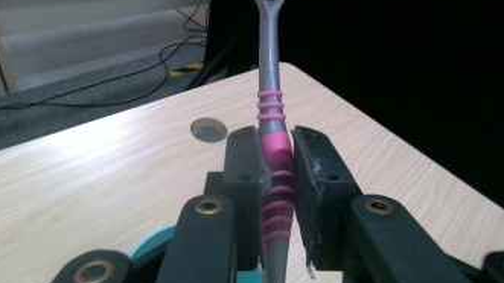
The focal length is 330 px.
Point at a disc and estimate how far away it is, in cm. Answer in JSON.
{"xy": [209, 130], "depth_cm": 44.5}
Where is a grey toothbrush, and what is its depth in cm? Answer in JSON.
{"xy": [276, 149], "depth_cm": 10.3}
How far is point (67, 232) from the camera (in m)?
0.301
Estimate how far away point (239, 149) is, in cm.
9.1
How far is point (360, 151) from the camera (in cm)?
47.1
